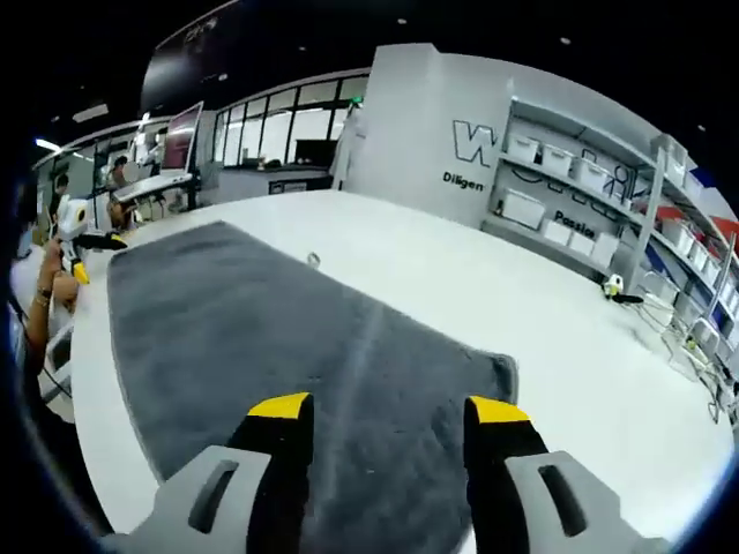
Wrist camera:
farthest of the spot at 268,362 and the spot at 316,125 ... the spot at 316,125
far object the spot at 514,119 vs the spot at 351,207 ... the spot at 514,119
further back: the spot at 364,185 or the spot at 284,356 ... the spot at 364,185
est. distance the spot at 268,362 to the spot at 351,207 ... 0.8 m
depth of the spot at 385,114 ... 2.3 m
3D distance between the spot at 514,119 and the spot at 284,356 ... 2.8 m
